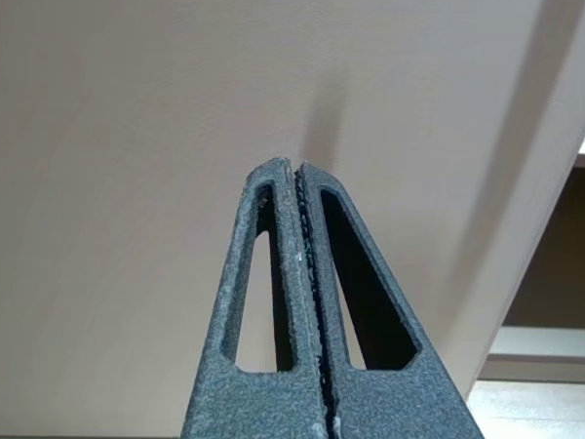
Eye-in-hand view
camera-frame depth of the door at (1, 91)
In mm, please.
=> Around 486 mm
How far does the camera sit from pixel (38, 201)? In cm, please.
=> Around 55.9 cm
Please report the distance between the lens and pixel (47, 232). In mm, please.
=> Around 584 mm
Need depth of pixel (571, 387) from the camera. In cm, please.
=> Around 97.6 cm
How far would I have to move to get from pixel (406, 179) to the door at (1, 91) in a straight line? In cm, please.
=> Around 35.2 cm
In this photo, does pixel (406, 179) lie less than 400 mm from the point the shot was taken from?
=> No
